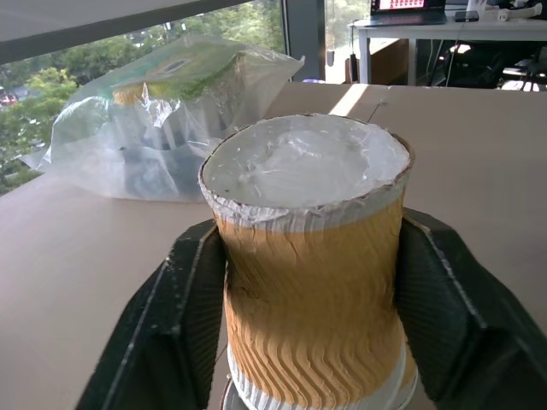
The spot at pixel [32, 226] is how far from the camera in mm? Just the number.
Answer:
381
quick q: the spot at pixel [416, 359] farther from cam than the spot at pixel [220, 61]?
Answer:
No
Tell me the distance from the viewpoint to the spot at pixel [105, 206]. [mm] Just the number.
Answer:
397
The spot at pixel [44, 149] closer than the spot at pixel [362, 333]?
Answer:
No
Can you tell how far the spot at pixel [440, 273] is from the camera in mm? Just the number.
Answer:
66
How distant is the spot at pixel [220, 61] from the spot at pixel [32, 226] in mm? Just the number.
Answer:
295
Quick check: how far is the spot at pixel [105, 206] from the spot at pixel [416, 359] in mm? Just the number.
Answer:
398
